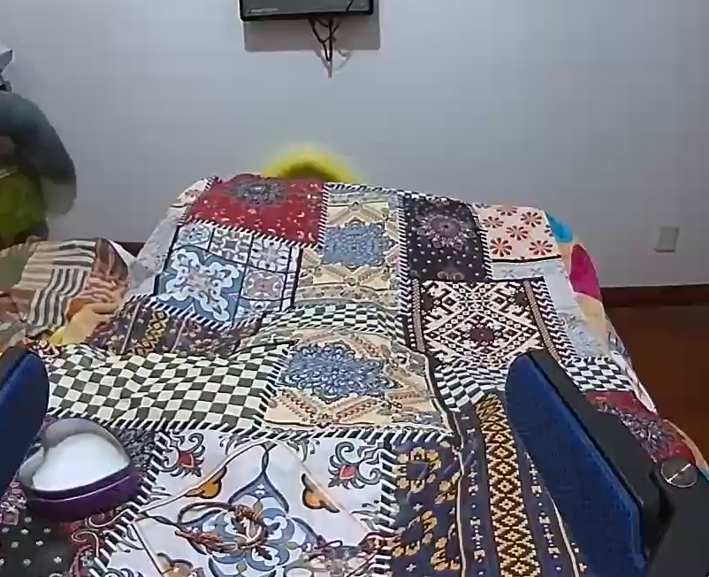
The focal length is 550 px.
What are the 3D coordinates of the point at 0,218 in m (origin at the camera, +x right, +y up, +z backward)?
(-1.161, 0.200, -1.522)

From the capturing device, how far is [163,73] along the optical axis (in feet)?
5.191

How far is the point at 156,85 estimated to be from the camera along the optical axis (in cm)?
160.3

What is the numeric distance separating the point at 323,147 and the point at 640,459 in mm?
1658

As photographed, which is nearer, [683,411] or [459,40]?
[683,411]

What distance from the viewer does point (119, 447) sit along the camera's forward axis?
0.428 metres

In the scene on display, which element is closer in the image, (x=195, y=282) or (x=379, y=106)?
(x=195, y=282)

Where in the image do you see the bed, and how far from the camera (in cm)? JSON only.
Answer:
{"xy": [475, 326], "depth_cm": 78.4}

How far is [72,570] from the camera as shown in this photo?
32.7cm

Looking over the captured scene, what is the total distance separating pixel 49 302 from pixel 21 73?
3.612ft

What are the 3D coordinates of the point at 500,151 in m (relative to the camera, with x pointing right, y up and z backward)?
(0.462, 0.407, -1.618)

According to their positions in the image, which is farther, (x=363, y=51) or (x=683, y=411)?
(x=363, y=51)

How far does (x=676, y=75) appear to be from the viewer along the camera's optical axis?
1.437 meters

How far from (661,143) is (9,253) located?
1965 mm

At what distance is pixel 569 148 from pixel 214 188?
1139 mm

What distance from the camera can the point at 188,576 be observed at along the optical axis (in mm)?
346

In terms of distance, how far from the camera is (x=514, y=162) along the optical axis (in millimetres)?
1630

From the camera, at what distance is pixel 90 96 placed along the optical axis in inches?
64.13
